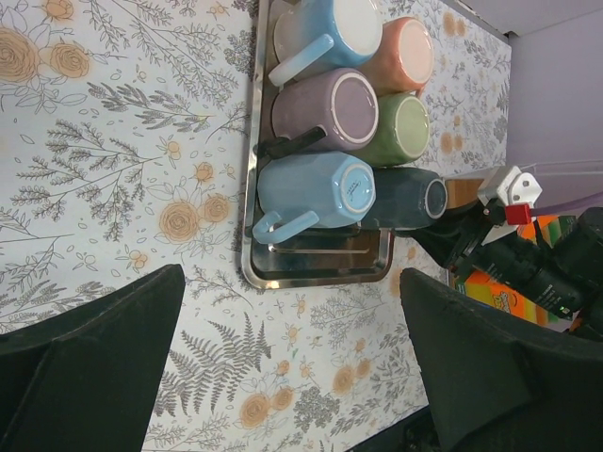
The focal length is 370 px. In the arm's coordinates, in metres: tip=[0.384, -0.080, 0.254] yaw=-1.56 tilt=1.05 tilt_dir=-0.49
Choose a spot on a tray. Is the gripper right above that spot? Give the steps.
Tray: pixel (350, 254)
Where the gripper would land: (125, 245)
Gap right in the picture ≈ 0.292 m
Gap up in the picture ≈ -0.022 m
Picture right, in the arm's axes = (cos(yaw), sin(yaw)) = (cos(-1.56), sin(-1.56)) = (0.011, -1.000)
Picture up, in the arm's axes = (-sin(yaw), cos(yaw)) = (1.000, 0.011)
Move = gap right × picture right + gap up × picture up = 0.292 × (0.011, -1.000) + (-0.022) × (1.000, 0.011) = (-0.019, -0.292) m
Target = tip + move = (0.384, -0.080) + (-0.019, -0.292) = (0.365, -0.372) m
Distance to move = √((-0.019)² + (-0.292)²) = 0.293 m
Lined up (within 0.02 m)? 0.293 ≥ 0.02, so no
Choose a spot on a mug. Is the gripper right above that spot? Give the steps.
Mug: pixel (325, 35)
Where the gripper would land: (125, 245)
Gap right in the picture ≈ 0.156 m
Gap up in the picture ≈ 0.202 m
Picture right, in the arm's axes = (cos(yaw), sin(yaw)) = (cos(-1.56), sin(-1.56)) = (0.011, -1.000)
Picture up, in the arm's axes = (-sin(yaw), cos(yaw)) = (1.000, 0.011)
Move = gap right × picture right + gap up × picture up = 0.156 × (0.011, -1.000) + 0.202 × (1.000, 0.011) = (0.204, -0.154) m
Target = tip + move = (0.384, -0.080) + (0.204, -0.154) = (0.588, -0.234) m
Distance to move = √(0.204² + (-0.154)²) = 0.256 m
Lined up (within 0.02 m)? 0.256 ≥ 0.02, so no
